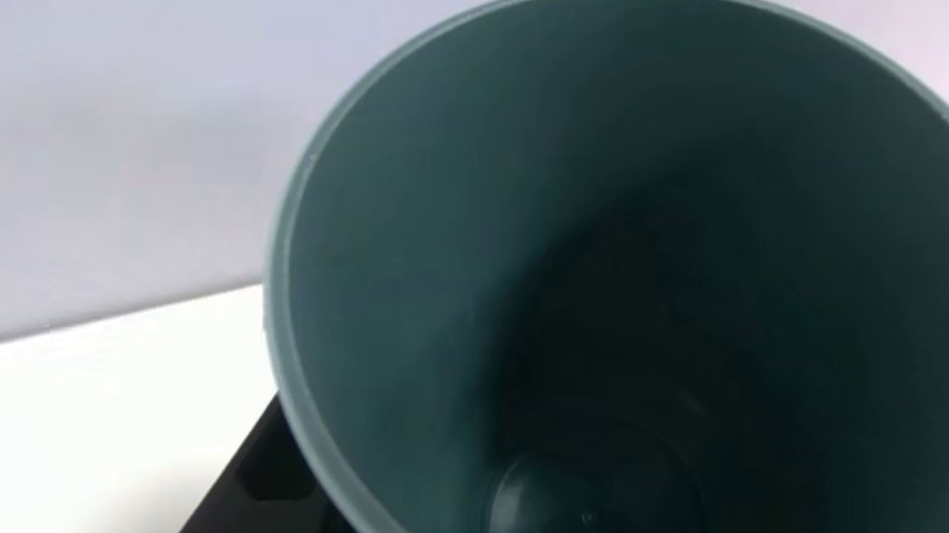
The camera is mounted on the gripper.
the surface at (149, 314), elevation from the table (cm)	0.0
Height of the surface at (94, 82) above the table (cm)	11.8
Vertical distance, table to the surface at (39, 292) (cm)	2.7
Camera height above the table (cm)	24.5
